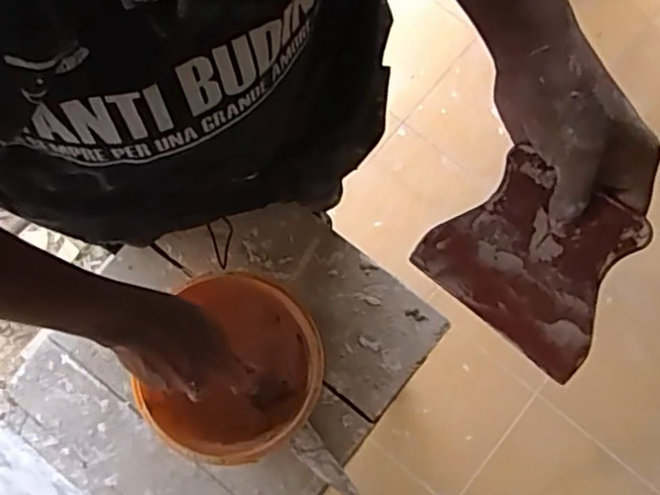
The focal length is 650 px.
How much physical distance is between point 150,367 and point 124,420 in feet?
0.776

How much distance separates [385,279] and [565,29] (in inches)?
17.13

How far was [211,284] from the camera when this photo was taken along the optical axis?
718 mm

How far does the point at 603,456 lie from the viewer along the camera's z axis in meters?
1.741

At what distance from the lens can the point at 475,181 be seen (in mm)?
1918

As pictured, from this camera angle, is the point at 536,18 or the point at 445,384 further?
the point at 445,384

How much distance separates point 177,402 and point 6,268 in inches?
10.23

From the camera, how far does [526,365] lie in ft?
5.847

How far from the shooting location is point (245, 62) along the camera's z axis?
1.092 ft

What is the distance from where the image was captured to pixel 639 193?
0.367 m

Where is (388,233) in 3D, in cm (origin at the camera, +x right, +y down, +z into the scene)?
(17.1, -4.0, 192.4)

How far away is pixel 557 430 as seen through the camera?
1762 mm

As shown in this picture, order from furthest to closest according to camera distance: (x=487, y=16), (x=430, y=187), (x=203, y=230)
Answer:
(x=430, y=187)
(x=203, y=230)
(x=487, y=16)

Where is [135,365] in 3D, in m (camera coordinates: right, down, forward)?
(-0.156, 0.094, 0.525)

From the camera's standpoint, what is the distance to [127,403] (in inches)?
28.34

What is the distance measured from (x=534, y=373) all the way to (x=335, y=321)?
1199 millimetres

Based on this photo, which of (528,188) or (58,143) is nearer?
(58,143)

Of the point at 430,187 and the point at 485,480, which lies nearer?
the point at 485,480

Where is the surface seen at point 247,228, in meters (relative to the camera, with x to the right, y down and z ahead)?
(-0.095, -0.022, 0.757)

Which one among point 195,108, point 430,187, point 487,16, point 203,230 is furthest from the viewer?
point 430,187

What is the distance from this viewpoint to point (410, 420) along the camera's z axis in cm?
180.2

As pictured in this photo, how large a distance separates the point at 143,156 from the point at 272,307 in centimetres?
39.1

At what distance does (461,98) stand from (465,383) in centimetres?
83.4
